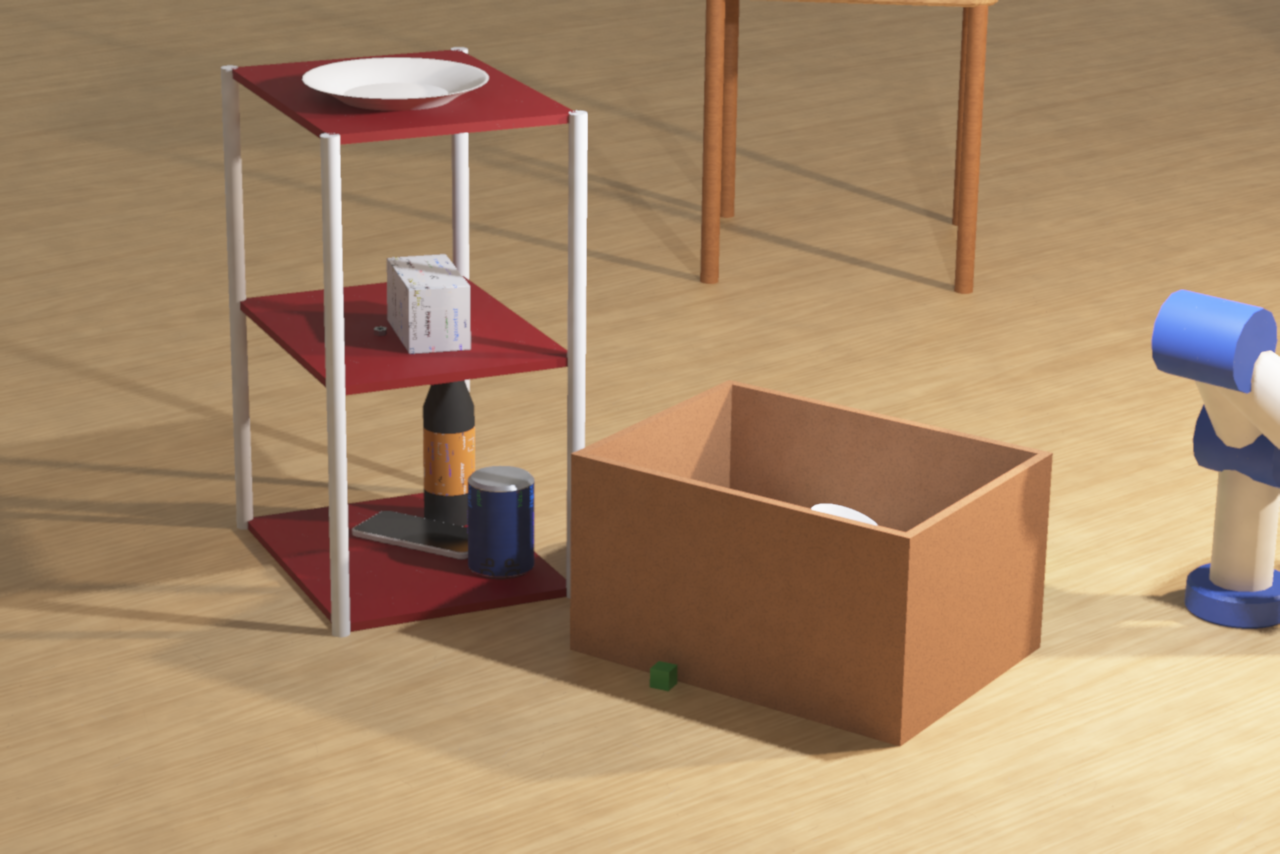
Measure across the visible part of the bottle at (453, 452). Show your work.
True size ~ 5.9 cm
Edges: (423, 452), (474, 452)
Apparent size = 474 - 423 = 51 px
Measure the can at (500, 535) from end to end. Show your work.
True size ~ 12.4 cm
Edges: (500, 466), (500, 578)
Apparent size = 578 - 466 = 112 px
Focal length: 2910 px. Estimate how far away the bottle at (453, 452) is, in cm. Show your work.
Distance = focal length * true size / apparent size = 2910 * 5.9 / 51 = 336.6 cm
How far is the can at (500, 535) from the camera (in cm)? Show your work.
Distance = focal length * true size / apparent size = 2910 * 12.4 / 112 = 322.2 cm
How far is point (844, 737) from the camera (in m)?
2.878
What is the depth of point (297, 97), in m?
3.081
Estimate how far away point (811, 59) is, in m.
5.871
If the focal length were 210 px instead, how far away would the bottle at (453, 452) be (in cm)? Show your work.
Distance = focal length * true size / apparent size = 210 * 5.9 / 51 = 24.3 cm
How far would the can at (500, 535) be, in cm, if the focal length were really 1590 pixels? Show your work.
Distance = focal length * true size / apparent size = 1590 * 12.4 / 112 = 176.0 cm
